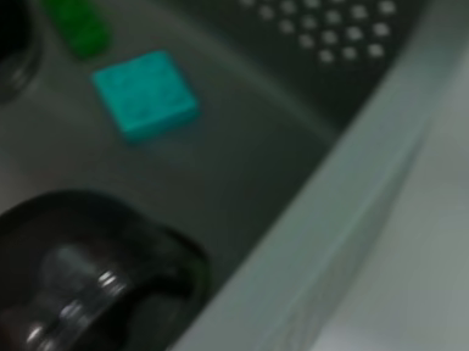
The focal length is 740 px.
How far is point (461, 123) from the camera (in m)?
0.318
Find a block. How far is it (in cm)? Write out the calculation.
Position in the image: (149, 100)
Edges: (130, 61), (166, 132)
Apparent size = √((166 − 130)² + (132 − 61)²) = 80 px
Real size ≈ 3.3 cm
Depth = focal length × real size ÷ apparent size = 740 × 3.3 ÷ 80 = 30.5 cm
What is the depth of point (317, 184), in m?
0.119
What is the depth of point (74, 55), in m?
0.308
